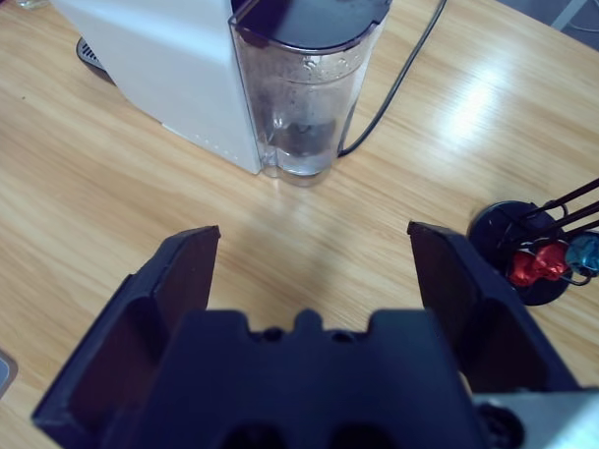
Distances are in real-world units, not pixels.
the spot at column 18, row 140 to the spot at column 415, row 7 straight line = 20.5 in
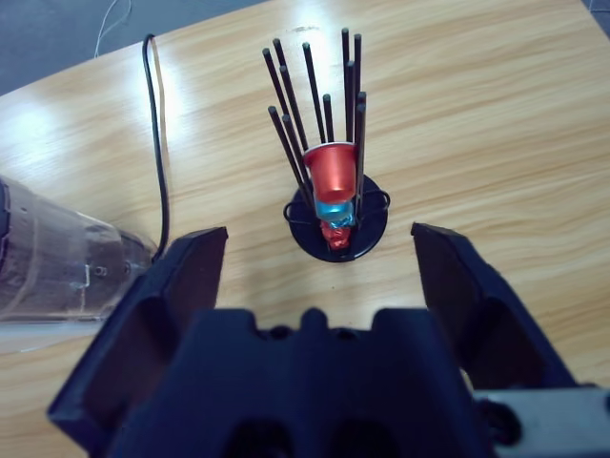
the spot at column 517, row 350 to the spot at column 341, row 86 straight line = 14.8 in
